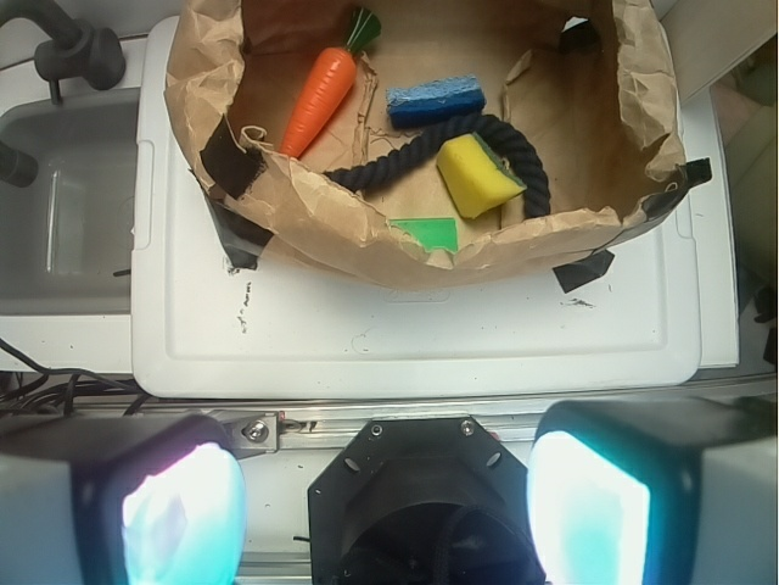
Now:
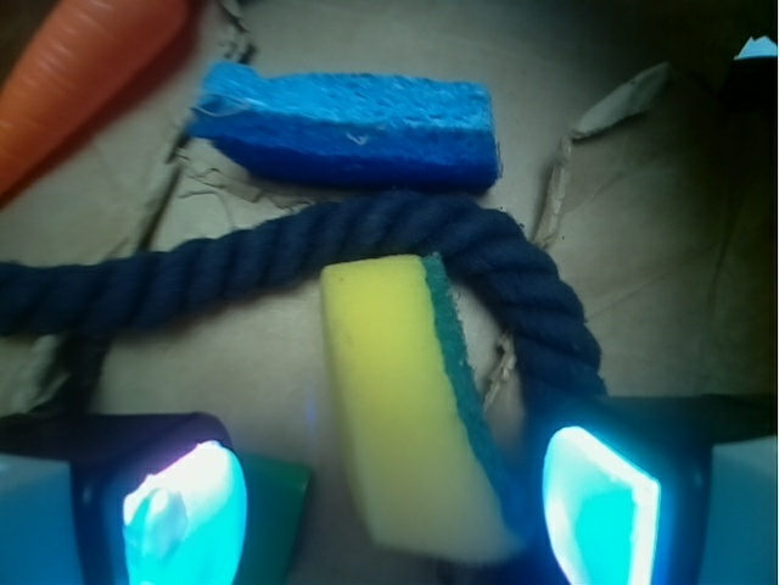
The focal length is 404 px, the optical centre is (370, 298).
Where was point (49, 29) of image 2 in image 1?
[310, 87]
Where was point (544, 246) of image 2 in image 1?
[508, 122]
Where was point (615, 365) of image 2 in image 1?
[544, 157]
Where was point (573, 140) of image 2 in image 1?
[507, 84]
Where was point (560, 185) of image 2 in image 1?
[507, 101]
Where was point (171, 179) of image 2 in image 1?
[366, 136]
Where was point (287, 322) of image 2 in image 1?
[427, 174]
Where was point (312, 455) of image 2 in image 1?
[451, 215]
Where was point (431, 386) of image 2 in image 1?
[488, 161]
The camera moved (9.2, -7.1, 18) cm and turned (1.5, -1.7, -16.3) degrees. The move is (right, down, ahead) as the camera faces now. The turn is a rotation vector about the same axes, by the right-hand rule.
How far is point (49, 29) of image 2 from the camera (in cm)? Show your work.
Match in image 1: (310, 87)
Lens distortion: too large to triangulate
Depth ~ 9.2 cm
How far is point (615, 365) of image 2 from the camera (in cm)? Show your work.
Match in image 1: (544, 157)
Lens distortion: too large to triangulate
Depth ~ 10.0 cm
